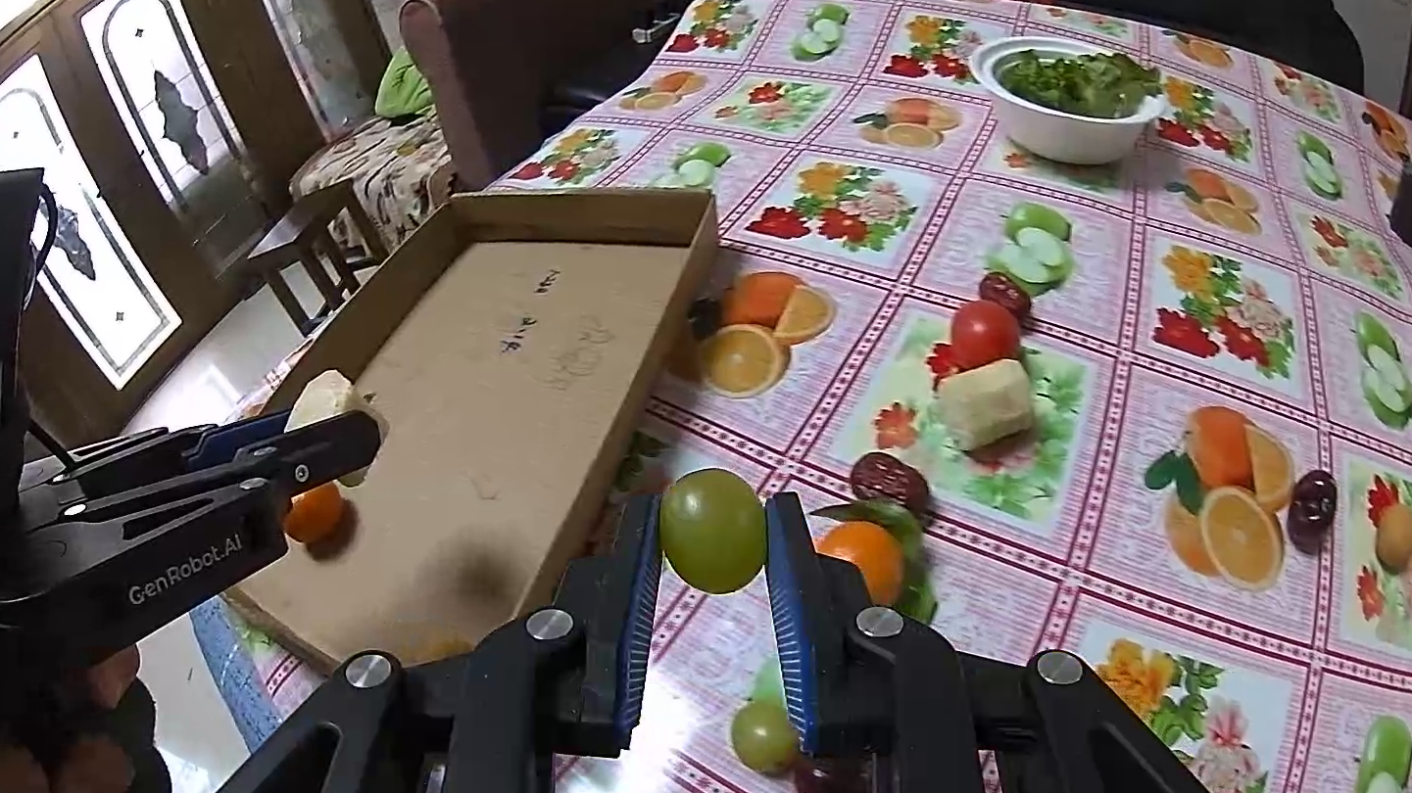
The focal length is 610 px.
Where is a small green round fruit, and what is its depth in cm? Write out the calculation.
Location: (710, 512)
Opposite edges: (712, 468), (712, 592)
Apparent size = 592 − 468 = 124 px
True size ≈ 2.5 cm
Distance from the camera = focal length × true size ÷ apparent size = 610 × 2.5 ÷ 124 = 12.3 cm
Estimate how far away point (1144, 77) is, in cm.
30.4
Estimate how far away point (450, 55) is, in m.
1.18
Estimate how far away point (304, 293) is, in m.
2.02
